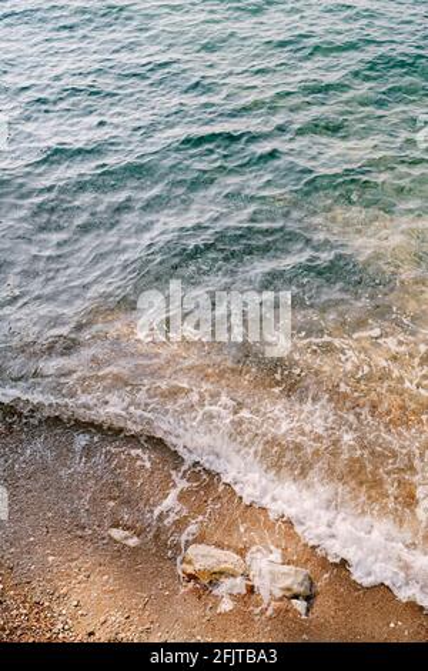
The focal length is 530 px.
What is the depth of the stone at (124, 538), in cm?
642.2
